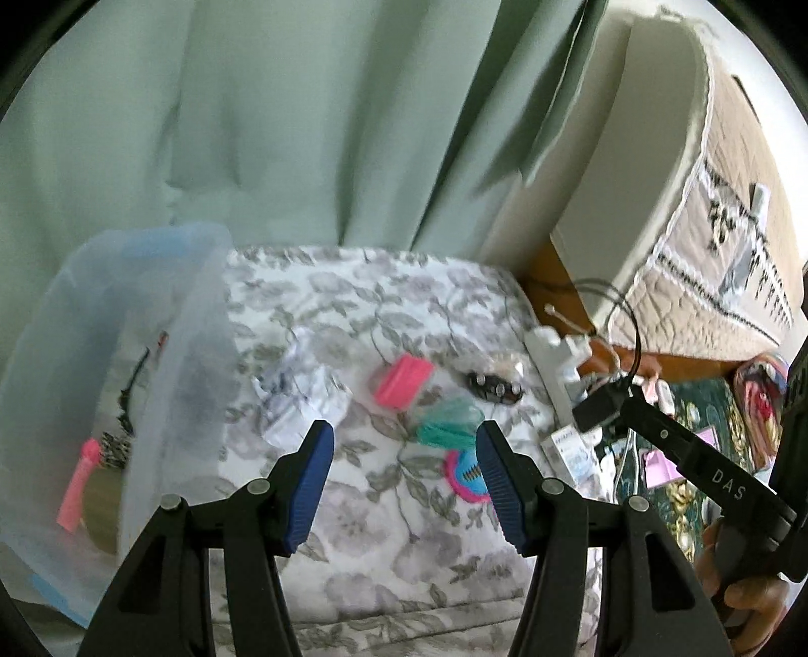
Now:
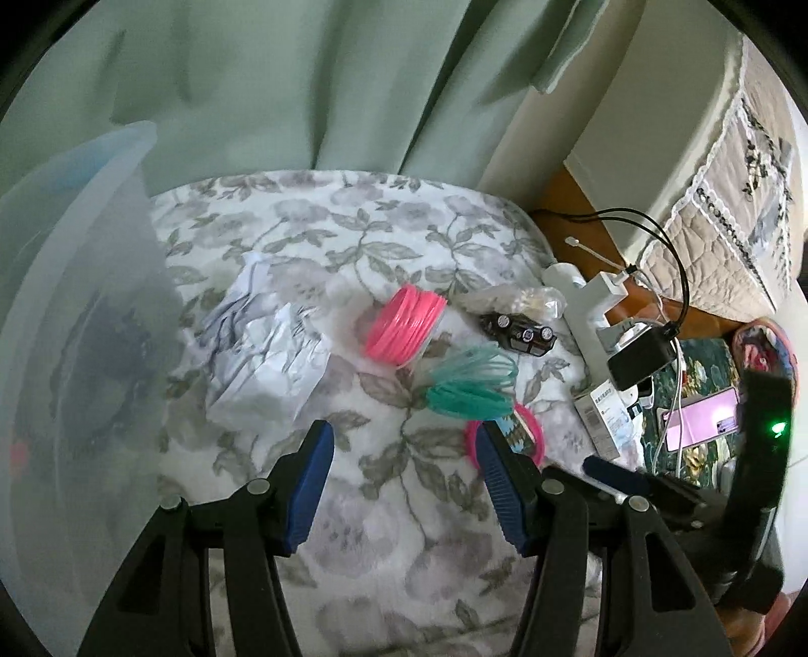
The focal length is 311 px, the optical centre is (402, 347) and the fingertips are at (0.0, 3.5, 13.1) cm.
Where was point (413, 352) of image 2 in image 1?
[410, 400]
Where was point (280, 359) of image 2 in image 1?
[317, 402]
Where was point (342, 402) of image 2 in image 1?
[357, 434]
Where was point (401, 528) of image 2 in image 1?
[393, 525]
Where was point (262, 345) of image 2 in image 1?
[305, 391]
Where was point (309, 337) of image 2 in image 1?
[337, 388]
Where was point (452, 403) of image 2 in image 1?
[436, 439]
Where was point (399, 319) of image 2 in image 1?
[400, 374]
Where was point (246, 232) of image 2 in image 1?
[287, 299]
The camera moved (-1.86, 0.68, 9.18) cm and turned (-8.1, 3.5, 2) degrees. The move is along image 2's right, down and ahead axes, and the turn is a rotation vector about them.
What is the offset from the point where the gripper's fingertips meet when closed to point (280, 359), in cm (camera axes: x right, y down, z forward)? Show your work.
In image 1: (317, 402)
Lens distortion: too large to triangulate
Estimated depth ≈ 16.8 cm
Right of the camera ≈ -7.0 cm
Down from the camera ≈ 0.7 cm
Offset = (right, down, depth) - fingertips = (-7.0, 0.7, 16.8) - (0.0, 3.5, 13.1) = (-7.0, -2.8, 3.7) cm
Is that point where the fingertips would close? no
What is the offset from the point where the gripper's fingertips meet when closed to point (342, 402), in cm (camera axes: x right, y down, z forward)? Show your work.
In image 1: (357, 434)
Lens distortion: too large to triangulate
Estimated depth ≈ 21.7 cm
Right of the camera = (x - centre x) × depth / focal length = (342 - 402) × 21.7 / 311 = -4.2 cm
Down from the camera = (y - centre y) × depth / focal length = (402 - 347) × 21.7 / 311 = 3.8 cm
Offset = (right, down, depth) - fingertips = (-4.2, 3.8, 21.7) - (0.0, 3.5, 13.1) = (-4.2, 0.3, 8.6) cm
Is that point where the fingertips would close? no
